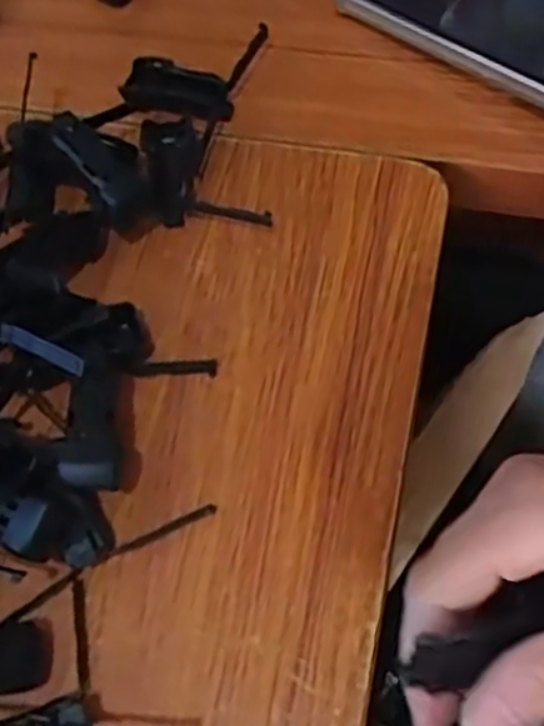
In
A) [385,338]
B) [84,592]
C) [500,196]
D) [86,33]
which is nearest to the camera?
[84,592]

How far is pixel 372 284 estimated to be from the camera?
0.32m

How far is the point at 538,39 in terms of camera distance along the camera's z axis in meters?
0.35

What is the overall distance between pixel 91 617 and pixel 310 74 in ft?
0.82

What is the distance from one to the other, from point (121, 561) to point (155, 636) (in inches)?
1.10

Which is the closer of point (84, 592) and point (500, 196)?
point (84, 592)

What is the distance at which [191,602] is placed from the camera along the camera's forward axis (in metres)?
0.28

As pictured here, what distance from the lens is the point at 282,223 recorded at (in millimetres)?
338

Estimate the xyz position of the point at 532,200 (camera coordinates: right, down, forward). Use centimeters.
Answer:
(11.4, -7.1, 35.7)

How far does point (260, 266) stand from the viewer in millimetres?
332

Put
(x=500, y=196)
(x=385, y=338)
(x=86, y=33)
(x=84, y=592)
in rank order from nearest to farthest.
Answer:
(x=84, y=592), (x=385, y=338), (x=500, y=196), (x=86, y=33)

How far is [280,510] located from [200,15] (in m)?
0.25

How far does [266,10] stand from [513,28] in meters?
0.12

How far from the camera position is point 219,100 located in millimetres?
366

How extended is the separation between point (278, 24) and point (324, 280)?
14.6cm

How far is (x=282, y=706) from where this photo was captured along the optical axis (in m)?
0.26

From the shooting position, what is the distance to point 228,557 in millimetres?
281

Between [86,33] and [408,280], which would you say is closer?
[408,280]

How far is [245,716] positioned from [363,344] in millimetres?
136

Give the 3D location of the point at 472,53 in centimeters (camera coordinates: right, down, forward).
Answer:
(8.6, -13.3, 35.1)

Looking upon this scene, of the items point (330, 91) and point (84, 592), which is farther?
point (330, 91)

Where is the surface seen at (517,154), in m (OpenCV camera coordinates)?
(0.104, -0.089, 0.346)

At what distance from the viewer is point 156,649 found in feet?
0.89
